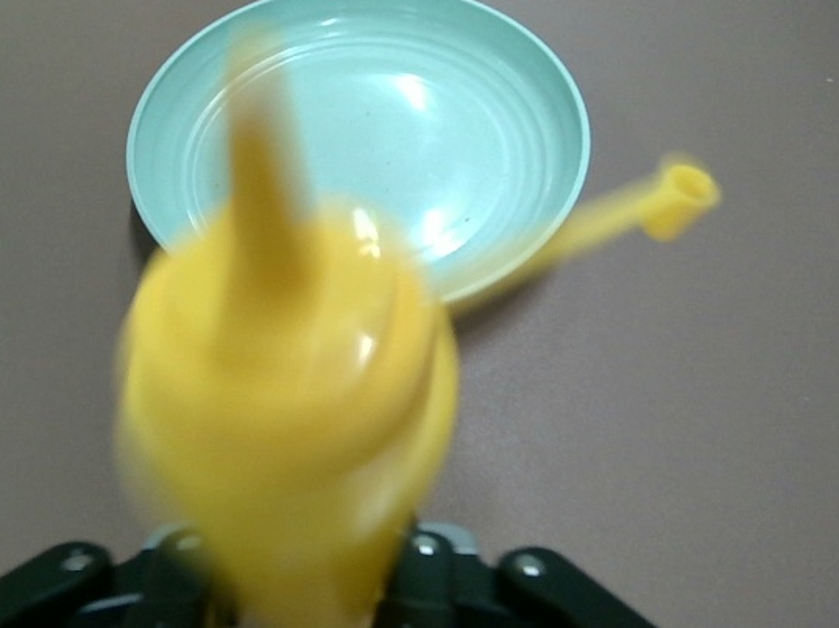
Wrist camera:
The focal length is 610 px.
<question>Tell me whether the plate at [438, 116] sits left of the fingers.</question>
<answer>no</answer>
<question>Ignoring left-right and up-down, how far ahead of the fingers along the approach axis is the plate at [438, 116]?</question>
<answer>around 14.1 centimetres</answer>
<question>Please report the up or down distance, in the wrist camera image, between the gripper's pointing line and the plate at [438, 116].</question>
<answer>up: 12.2 centimetres</answer>
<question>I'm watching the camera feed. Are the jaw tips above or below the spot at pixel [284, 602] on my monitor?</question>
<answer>above</answer>
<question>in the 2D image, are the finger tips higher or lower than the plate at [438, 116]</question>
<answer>lower</answer>
